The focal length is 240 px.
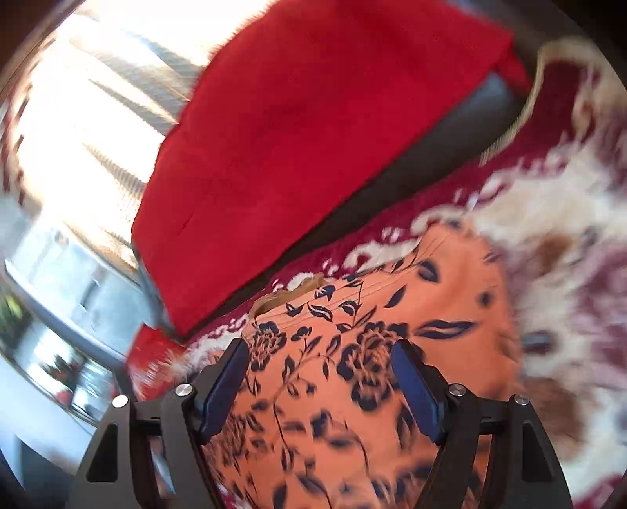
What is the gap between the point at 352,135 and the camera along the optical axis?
332mm

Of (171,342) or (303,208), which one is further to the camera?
(171,342)

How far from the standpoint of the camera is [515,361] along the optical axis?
10.5cm

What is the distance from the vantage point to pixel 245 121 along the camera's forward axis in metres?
0.40

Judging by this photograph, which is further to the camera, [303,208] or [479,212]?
[303,208]

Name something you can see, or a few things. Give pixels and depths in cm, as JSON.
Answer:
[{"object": "orange garment", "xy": [376, 313], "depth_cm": 20.6}]

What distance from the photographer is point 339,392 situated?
0.18 meters

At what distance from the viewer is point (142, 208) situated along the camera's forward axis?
70.5 cm

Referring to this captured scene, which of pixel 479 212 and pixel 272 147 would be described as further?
pixel 272 147

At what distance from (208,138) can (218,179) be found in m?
0.11

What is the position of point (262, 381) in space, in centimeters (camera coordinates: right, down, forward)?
(-6.2, 11.9, 25.1)

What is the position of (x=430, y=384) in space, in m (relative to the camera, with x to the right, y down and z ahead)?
(0.041, 0.040, 0.075)

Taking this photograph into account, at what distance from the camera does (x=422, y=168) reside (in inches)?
12.11

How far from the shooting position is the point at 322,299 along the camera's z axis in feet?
0.88

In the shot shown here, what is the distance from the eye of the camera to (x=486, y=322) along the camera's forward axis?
0.431 ft

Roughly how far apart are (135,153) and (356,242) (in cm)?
95.3

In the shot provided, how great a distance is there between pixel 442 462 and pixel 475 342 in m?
0.11

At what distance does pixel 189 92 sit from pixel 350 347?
2.850ft
